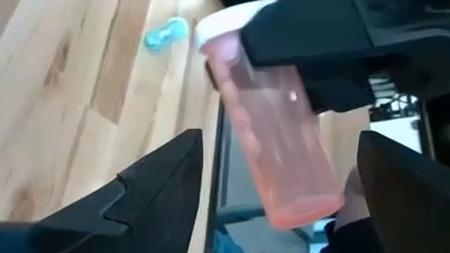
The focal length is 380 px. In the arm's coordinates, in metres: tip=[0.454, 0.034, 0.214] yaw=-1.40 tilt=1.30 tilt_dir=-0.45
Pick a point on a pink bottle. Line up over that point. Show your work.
Pink bottle: pixel (275, 121)
Going straight down, the gripper lands at: (272, 151)
Error right in the picture ≈ 0.000 m
Error up in the picture ≈ 0.009 m
Picture right, in the arm's axes = (cos(yaw), sin(yaw)) = (cos(-1.40), sin(-1.40)) = (0.170, -0.985)
Picture up, in the arm's axes = (-sin(yaw), cos(yaw)) = (0.985, 0.170)
Move = error right × picture right + error up × picture up = 0.000 × (0.170, -0.985) + 0.009 × (0.985, 0.170) = (0.009, 0.002) m
Target = tip + move = (0.454, 0.034) + (0.009, 0.002) = (0.463, 0.036) m
Distance to move = √(0.009² + 0.002²) = 0.009 m
Already lined up (within 0.02 m)? 0.009 < 0.02, so yes
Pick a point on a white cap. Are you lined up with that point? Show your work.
White cap: pixel (228, 20)
Going straight down, the gripper lands at: (272, 151)
Error right in the picture ≈ -0.022 m
Error up in the picture ≈ 0.034 m
Picture right, in the arm's axes = (cos(yaw), sin(yaw)) = (cos(-1.40), sin(-1.40)) = (0.170, -0.985)
Picture up, in the arm's axes = (-sin(yaw), cos(yaw)) = (0.985, 0.170)
Move = error right × picture right + error up × picture up = -0.022 × (0.170, -0.985) + 0.034 × (0.985, 0.170) = (0.030, 0.027) m
Target = tip + move = (0.454, 0.034) + (0.030, 0.027) = (0.484, 0.061) m
Distance to move = √(0.030² + 0.027²) = 0.040 m
Lined up (within 0.02 m)? 0.040 ≥ 0.02, so no
